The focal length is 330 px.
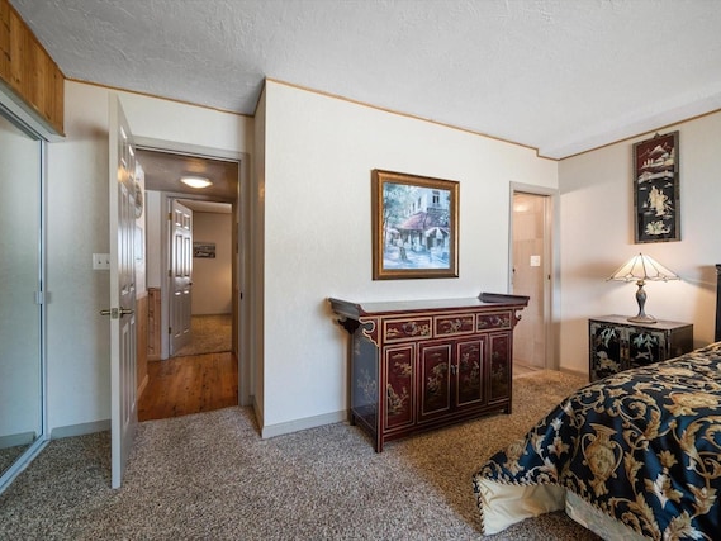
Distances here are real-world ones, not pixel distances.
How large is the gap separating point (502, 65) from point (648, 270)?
6.94ft

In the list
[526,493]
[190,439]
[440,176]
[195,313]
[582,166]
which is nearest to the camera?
[526,493]

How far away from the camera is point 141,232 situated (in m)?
3.45

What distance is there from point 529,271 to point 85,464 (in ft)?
14.3

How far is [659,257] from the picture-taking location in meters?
2.97

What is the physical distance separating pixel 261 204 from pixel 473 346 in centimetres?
188

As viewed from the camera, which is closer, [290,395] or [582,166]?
[290,395]

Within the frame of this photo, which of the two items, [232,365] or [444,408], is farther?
[232,365]

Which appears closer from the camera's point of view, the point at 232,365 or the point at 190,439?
the point at 190,439

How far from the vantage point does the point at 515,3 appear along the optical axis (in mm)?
1644

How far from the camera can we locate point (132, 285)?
230 cm

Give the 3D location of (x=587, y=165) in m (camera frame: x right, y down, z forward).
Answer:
(2.38, -1.10, 3.51)

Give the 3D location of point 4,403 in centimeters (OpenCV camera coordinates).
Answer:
(-218, 81, 201)

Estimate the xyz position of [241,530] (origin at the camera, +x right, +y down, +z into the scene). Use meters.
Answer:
(-0.53, 1.15, 1.47)

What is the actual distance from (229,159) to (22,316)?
5.70 ft

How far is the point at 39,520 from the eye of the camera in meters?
1.52

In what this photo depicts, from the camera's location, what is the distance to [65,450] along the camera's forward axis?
2.11 meters

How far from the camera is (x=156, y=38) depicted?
188 centimetres

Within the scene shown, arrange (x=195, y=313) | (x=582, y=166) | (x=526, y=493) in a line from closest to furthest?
(x=526, y=493), (x=582, y=166), (x=195, y=313)

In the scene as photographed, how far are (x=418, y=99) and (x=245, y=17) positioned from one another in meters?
1.34

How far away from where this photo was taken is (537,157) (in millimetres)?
3618

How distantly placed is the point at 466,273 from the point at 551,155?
1.73m

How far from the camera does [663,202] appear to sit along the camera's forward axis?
2.95 m
